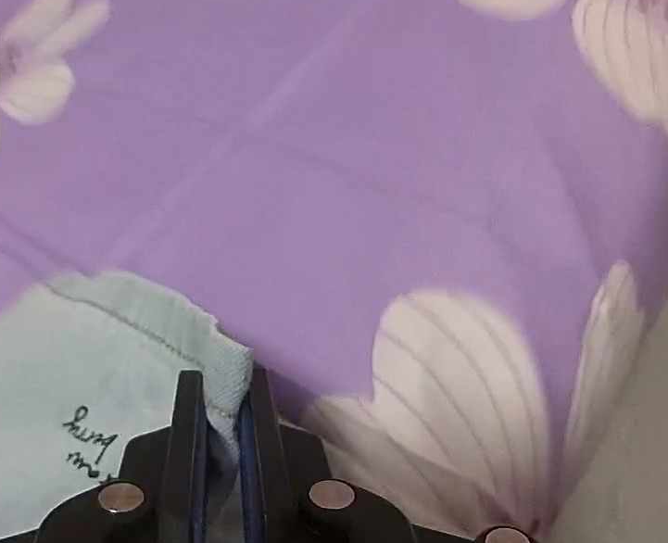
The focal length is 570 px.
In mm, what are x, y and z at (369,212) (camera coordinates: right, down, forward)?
(12, -20, 197)

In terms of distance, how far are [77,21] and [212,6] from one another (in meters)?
0.125

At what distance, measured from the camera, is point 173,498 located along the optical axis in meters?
0.082

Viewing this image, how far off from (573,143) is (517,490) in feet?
0.401

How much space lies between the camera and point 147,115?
0.261 m

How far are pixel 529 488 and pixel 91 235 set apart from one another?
0.192 m

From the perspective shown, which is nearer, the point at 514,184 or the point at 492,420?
the point at 492,420

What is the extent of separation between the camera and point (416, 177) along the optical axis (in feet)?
0.655

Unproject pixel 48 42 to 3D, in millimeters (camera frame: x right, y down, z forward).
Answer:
(-200, -166, 349)

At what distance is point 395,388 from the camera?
164 mm

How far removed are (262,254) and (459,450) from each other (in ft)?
0.307

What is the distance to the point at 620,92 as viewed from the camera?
0.207 metres

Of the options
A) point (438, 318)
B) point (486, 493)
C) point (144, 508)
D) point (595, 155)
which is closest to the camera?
point (144, 508)

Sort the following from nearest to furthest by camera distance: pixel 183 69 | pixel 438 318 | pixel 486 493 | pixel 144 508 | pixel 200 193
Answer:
pixel 144 508, pixel 486 493, pixel 438 318, pixel 200 193, pixel 183 69

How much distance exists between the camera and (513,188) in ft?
0.626

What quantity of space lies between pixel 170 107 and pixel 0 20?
1.000 feet

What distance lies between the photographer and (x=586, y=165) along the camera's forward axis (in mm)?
192

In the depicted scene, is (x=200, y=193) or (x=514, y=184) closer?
(x=514, y=184)

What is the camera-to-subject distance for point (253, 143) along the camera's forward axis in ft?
0.750

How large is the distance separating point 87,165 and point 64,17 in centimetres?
20.0

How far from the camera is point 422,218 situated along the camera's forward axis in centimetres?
19.1

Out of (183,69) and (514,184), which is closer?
(514,184)

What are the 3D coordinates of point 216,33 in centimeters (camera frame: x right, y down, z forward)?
(-6.0, -12.8, 28.5)
